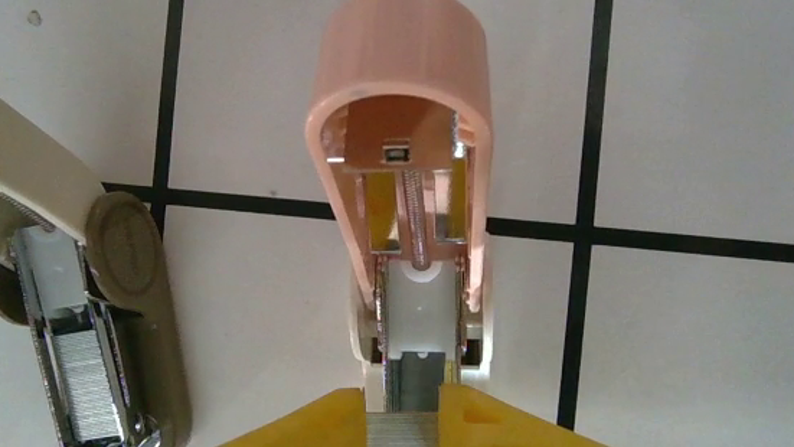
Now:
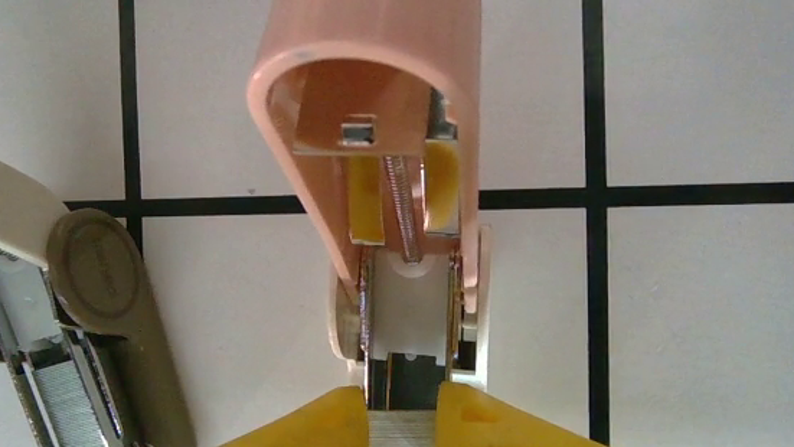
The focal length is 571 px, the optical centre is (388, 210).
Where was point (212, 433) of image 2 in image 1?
[210, 411]
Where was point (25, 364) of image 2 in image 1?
[45, 329]
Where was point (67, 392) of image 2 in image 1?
[81, 360]
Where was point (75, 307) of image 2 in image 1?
[105, 281]
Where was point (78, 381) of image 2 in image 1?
[96, 350]
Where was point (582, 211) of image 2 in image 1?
[570, 245]
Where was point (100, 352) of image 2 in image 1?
[116, 326]
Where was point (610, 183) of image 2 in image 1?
[596, 224]
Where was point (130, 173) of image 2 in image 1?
[159, 163]
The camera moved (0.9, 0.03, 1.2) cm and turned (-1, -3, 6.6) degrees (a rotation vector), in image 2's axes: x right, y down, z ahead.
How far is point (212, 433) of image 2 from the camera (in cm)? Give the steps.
Match in image 1: (210, 411)
Lens distortion: small
With the camera's turn undone = (210, 411) rotated by (1, 3, -6.6) degrees = (266, 414)
Disparity in x = 266 - 212 = 54 px
Pixels from centre = 266 - 388 = -122 px
Depth = (focal length × move right - pixels from centre × move ahead) / disparity = (571 × 0.9 - (-122) × 1.2) / 54 = (513.9 - (-146.4)) / 54 = 660.3 / 54 = 12.2 cm
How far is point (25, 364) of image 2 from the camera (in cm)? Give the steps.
Match in image 1: (45, 329)
Lens distortion: small
With the camera's turn undone = (45, 329) rotated by (1, 3, -6.6) degrees = (100, 351)
Disparity in x = 100 - 25 = 75 px
Pixels from centre = 100 - 388 = -288 px
Depth = (focal length × move right - pixels from centre × move ahead) / disparity = (571 × 0.9 - (-288) × 1.2) / 75 = (513.9 - (-345.6)) / 75 = 859.5 / 75 = 11.5 cm
